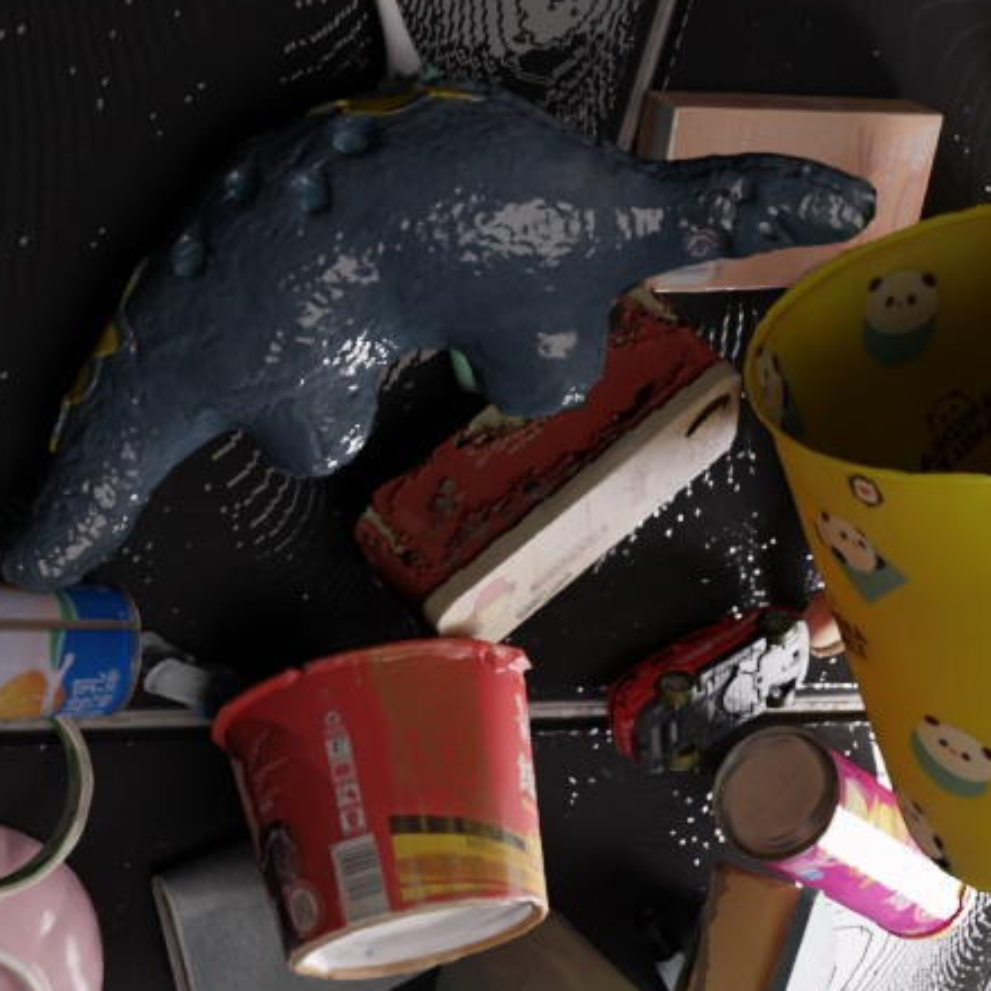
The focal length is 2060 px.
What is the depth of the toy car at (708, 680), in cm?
102.9
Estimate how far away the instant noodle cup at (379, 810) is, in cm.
86.1
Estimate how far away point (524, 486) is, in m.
0.847
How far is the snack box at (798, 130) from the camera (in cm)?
93.7
